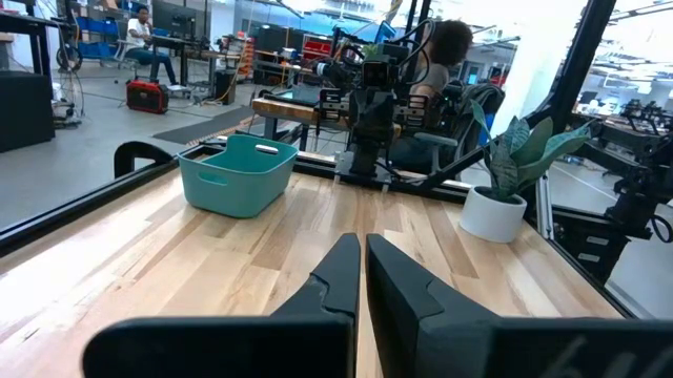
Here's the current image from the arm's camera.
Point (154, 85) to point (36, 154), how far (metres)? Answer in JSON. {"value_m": 1.94}
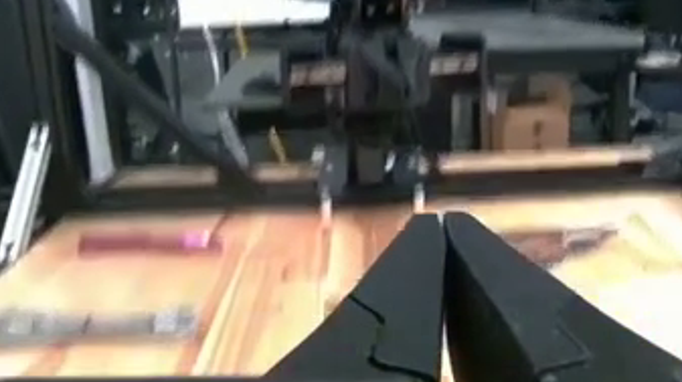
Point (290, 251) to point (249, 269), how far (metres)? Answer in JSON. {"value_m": 0.05}
